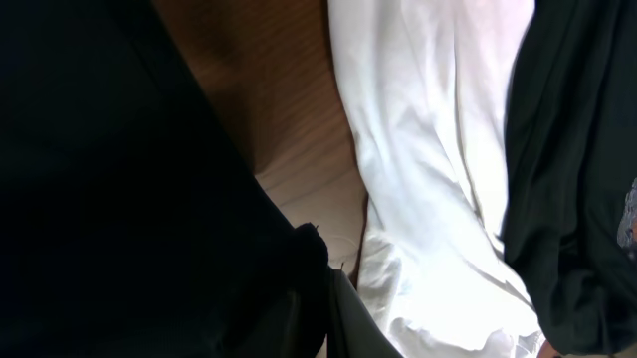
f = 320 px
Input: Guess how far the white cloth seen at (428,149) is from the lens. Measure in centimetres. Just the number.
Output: 20.0
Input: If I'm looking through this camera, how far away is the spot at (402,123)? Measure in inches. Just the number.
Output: 7.6
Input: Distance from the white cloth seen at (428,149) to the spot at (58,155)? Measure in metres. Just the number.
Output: 0.209
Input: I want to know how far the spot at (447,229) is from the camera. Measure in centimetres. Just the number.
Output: 21.4
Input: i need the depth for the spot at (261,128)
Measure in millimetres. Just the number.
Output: 191
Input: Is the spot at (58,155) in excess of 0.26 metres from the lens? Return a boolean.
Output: False
